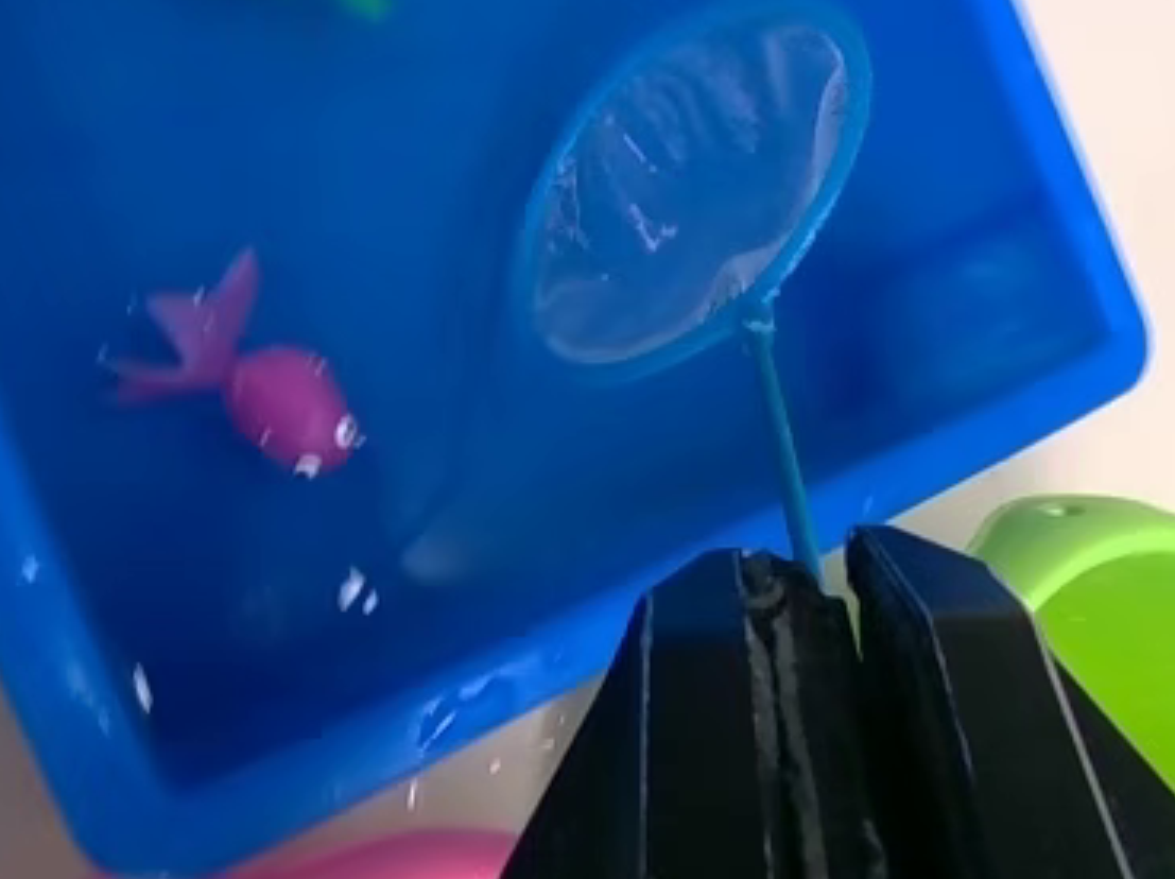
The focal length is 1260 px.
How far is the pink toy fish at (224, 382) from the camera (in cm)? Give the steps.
Real size ~ 3.5 cm
Opposite edges: (166, 295), (276, 459)
Size in pixels = sqrt((276 - 166)**2 + (459 - 295)**2) = 197 px
Distance = focal length * real size / size in pixels = 1260 * 3.5 / 197 = 22.4 cm
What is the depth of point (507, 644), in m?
0.176
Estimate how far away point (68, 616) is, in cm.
14.2
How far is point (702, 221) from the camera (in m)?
0.203
